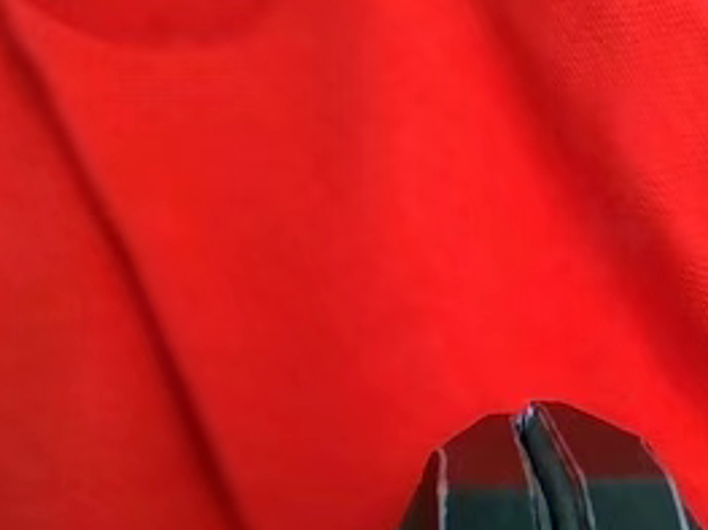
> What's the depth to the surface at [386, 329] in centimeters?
10.3
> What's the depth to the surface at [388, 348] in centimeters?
10.2
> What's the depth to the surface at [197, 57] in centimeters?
12.8
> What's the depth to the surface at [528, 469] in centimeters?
7.6
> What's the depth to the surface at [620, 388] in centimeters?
10.1
